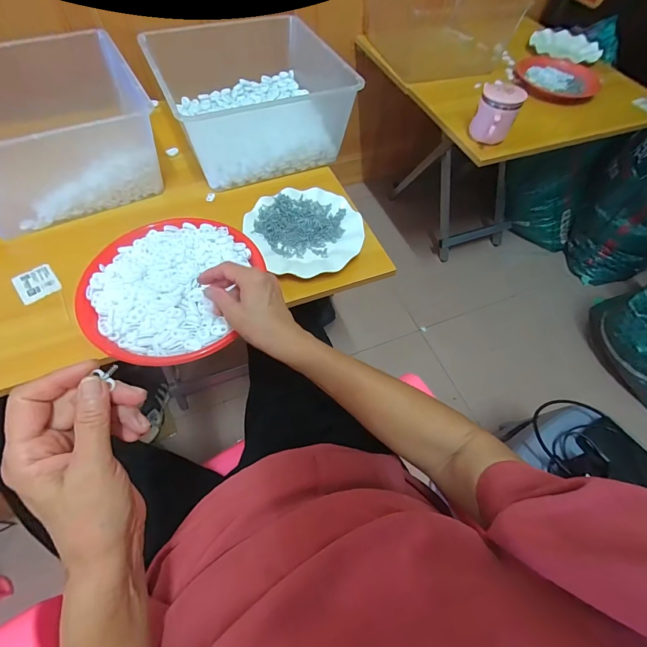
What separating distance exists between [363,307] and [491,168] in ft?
1.934

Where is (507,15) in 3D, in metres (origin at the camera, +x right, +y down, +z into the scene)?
(0.456, -0.765, 0.886)

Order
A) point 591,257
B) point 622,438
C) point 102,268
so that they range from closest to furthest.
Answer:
point 102,268, point 622,438, point 591,257

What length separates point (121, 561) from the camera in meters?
0.225

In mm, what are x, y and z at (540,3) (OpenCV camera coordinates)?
(663, -979, 1091)

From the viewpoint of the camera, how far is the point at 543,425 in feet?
2.007

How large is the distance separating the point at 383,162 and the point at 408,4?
0.414 m

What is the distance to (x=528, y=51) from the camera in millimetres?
945

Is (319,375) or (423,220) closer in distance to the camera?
(319,375)

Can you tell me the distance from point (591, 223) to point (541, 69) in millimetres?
483

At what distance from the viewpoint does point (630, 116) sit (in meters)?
0.897

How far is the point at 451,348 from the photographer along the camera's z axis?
0.997 m

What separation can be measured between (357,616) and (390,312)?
840 mm

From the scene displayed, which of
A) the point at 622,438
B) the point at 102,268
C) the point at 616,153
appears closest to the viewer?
the point at 102,268

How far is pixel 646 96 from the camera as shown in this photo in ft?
2.772

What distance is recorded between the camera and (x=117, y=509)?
0.219m

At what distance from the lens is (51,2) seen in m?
0.700

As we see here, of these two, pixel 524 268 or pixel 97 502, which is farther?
pixel 524 268

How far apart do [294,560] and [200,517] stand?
4.77 inches

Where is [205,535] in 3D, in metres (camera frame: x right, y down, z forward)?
(-0.109, 0.195, 0.328)

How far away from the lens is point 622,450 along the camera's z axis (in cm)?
56.4

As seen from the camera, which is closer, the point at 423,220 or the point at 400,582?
the point at 400,582

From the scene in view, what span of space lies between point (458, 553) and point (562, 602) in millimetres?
58
